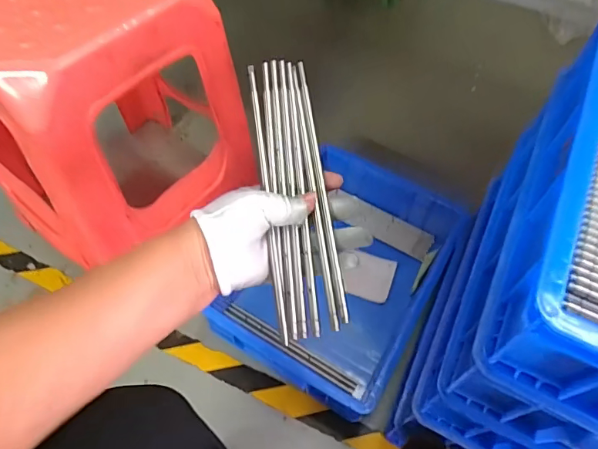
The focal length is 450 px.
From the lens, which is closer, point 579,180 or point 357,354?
point 579,180

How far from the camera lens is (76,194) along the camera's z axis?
541 mm

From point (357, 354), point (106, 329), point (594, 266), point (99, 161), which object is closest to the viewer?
point (106, 329)

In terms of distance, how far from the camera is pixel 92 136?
1.725 feet

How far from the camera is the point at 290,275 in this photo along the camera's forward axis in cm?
38.3

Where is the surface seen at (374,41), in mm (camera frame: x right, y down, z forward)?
(227, -552, 1349)

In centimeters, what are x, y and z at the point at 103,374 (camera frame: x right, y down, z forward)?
(-12.7, 9.8, 29.2)

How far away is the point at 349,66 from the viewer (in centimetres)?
141.4

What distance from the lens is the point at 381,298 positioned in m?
0.804

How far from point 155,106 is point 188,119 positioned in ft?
0.322

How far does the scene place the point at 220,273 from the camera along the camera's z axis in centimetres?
34.6

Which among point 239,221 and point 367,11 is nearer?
point 239,221

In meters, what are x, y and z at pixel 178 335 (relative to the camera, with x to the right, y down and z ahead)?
(-0.205, 0.188, 0.761)

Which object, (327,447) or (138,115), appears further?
(138,115)

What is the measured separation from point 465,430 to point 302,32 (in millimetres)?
1243

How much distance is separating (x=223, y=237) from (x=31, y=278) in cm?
65.2

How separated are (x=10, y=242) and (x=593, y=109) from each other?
925 mm

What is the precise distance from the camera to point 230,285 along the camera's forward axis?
35.4 cm

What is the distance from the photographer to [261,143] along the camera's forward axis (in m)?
0.401

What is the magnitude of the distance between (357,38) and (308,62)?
0.561 ft

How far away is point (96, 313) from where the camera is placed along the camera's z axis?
297 millimetres

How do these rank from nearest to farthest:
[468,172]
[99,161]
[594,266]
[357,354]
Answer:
[594,266] < [99,161] < [357,354] < [468,172]

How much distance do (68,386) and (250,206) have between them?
0.172m
